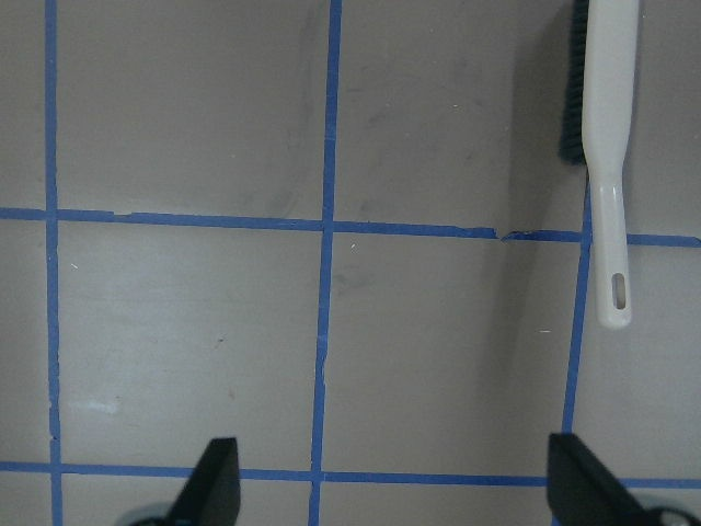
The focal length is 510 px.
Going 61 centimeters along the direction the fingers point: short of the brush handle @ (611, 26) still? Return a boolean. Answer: False
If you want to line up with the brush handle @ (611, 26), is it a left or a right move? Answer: Right.
